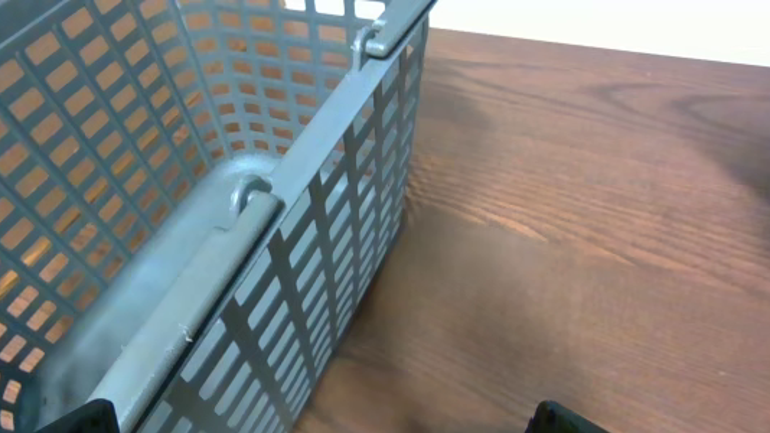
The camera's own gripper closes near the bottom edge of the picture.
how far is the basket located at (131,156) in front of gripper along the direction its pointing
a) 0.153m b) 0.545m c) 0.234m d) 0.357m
d) 0.357m

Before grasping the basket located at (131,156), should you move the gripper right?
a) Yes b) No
b) No

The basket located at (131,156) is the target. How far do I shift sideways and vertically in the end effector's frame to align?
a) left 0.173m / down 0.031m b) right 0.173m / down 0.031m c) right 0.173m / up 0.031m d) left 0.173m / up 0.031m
a) left 0.173m / down 0.031m

